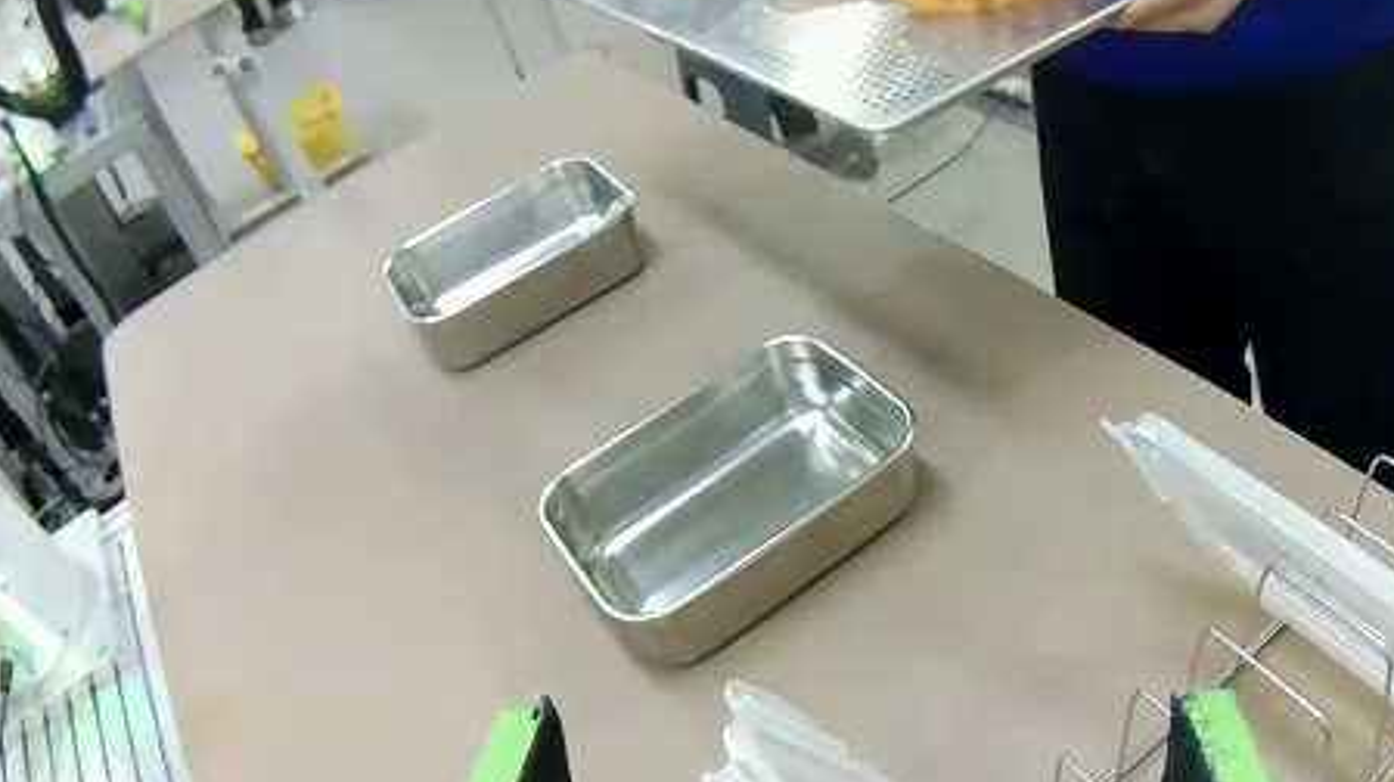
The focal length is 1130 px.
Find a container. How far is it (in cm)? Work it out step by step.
Pixel: (749, 485)
Edges: (588, 595), (890, 394)
Apparent size = sqrt((890 - 588)^2 + (595 - 394)^2) = 363 px
Real size: about 19.3 cm
Depth = focal length * real size / apparent size = 1130 * 19.3 / 363 = 60.1 cm
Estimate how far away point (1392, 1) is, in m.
0.598
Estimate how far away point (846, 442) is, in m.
0.638
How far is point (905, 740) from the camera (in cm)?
49.3
